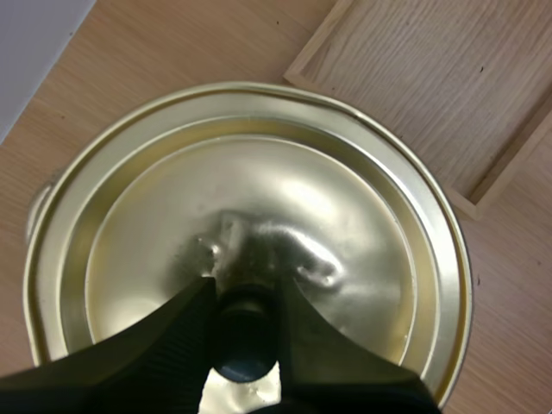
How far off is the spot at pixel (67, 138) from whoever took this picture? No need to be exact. 10 in
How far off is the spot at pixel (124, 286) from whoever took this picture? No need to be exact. 5 in
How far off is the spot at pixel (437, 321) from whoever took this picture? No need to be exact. 5 in
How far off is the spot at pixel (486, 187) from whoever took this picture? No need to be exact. 9 in
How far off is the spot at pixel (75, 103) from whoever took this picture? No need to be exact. 10 in
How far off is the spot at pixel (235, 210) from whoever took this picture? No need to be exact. 5 in
